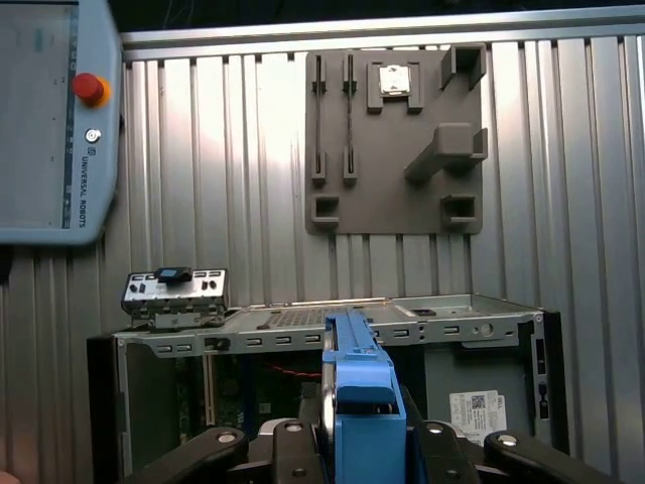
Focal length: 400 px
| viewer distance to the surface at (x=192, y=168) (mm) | 479 |
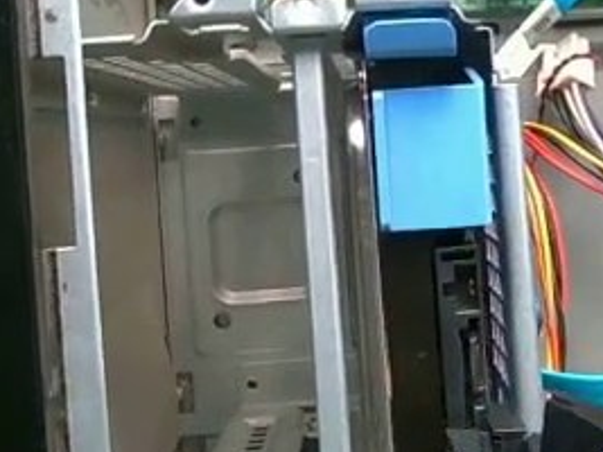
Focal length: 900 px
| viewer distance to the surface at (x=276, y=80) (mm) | 286 |
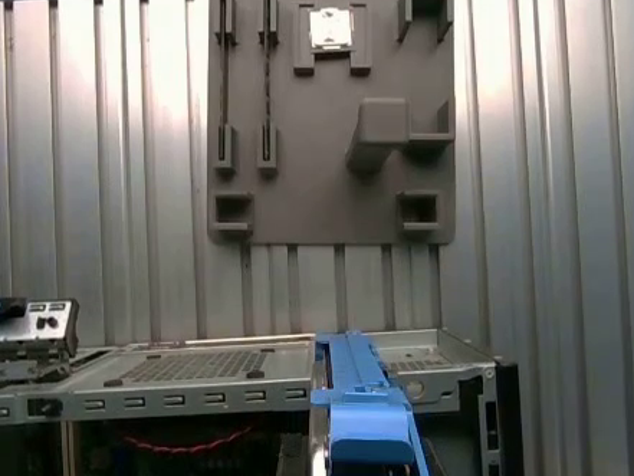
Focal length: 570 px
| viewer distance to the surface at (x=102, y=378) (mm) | 343 |
